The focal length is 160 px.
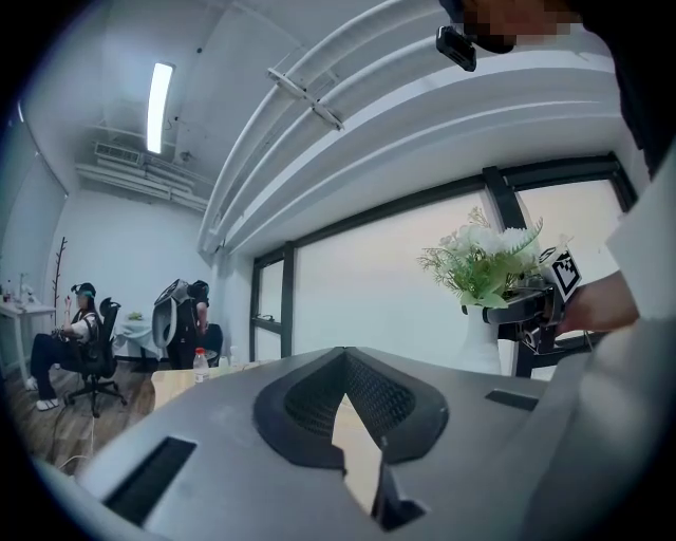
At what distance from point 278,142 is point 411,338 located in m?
1.323

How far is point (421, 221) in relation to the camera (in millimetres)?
867

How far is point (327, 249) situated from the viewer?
133.2 centimetres

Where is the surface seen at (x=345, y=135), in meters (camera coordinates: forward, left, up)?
(0.706, -0.024, 0.721)

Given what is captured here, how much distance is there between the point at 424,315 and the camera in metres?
0.788

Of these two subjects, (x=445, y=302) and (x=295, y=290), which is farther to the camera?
(x=295, y=290)

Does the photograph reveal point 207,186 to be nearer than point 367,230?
No

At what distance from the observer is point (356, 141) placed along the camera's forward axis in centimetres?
73.9

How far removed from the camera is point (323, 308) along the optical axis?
4.128ft

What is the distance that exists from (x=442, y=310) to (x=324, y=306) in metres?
0.836

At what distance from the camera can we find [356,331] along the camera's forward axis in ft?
3.410

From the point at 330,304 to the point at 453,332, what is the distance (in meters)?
0.847

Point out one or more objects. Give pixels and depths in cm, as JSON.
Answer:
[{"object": "flowers", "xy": [481, 264], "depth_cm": 17.3}]

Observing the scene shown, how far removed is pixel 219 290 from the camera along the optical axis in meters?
2.186

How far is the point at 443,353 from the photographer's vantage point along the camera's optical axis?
0.688 meters

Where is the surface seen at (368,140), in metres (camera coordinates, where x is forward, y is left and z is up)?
(0.728, -0.146, 0.716)

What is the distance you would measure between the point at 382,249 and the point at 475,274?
2.767ft

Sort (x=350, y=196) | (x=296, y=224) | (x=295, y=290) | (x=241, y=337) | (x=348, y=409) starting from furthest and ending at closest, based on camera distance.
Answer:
(x=241, y=337) → (x=295, y=290) → (x=296, y=224) → (x=350, y=196) → (x=348, y=409)
